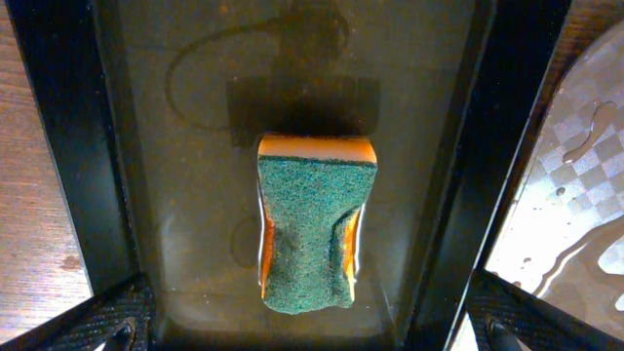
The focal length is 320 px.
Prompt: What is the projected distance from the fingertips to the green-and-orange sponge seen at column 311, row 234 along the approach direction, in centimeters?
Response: 5.4 cm

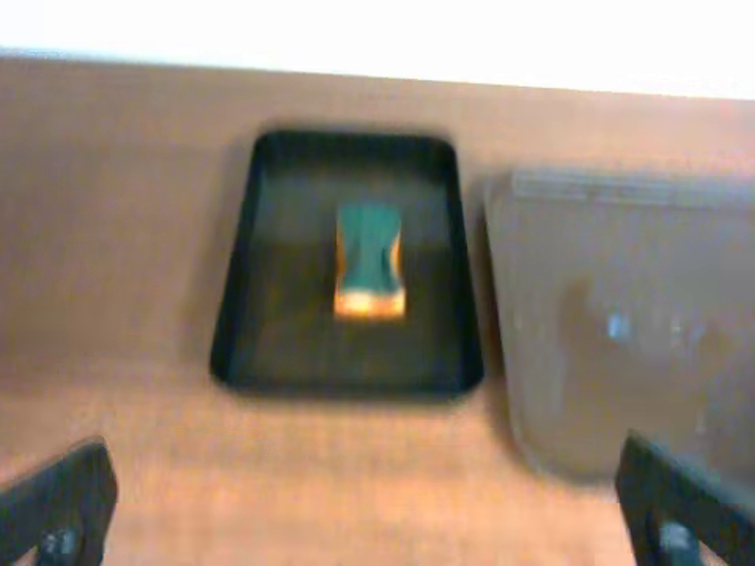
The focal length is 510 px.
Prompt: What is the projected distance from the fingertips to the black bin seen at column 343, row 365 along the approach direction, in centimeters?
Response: 24.3 cm

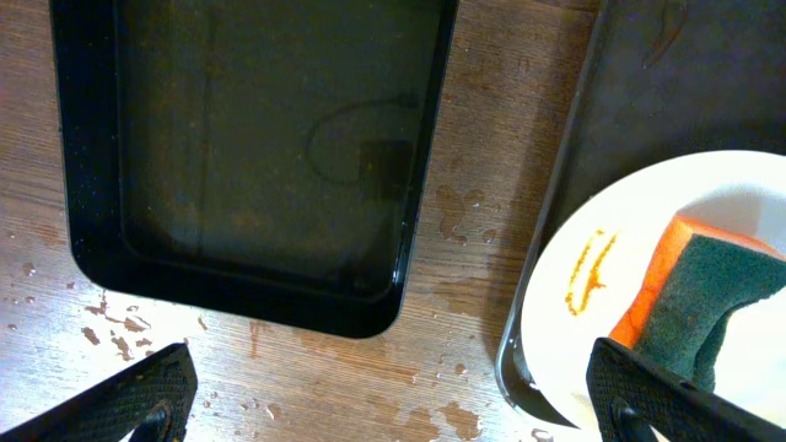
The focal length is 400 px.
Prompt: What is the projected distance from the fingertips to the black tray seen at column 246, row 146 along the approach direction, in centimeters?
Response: 16.0 cm

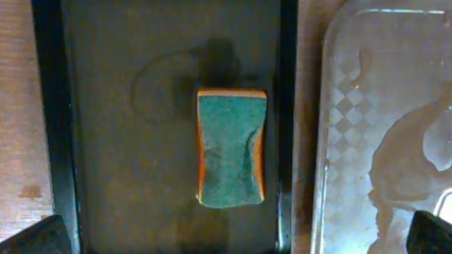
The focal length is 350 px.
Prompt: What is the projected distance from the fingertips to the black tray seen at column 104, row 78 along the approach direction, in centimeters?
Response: 20.0 cm

